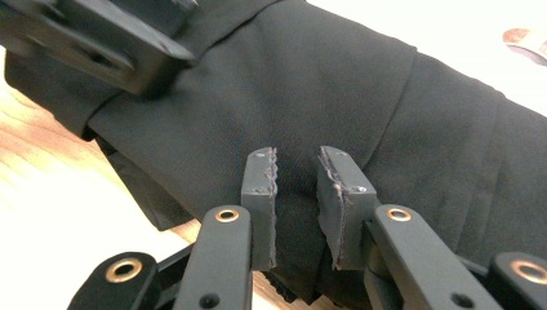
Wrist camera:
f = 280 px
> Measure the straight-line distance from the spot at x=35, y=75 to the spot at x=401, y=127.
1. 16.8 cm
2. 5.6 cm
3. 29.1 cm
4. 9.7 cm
1. 16.8 cm
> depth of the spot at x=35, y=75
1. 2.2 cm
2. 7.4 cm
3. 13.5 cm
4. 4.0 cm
3. 13.5 cm
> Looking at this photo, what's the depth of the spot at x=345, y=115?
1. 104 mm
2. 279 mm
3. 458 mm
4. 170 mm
1. 104 mm
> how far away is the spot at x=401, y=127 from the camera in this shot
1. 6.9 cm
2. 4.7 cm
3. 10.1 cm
3. 10.1 cm
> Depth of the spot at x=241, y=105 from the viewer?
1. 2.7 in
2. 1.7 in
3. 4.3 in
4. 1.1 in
3. 4.3 in
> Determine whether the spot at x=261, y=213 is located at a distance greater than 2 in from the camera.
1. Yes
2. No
1. Yes
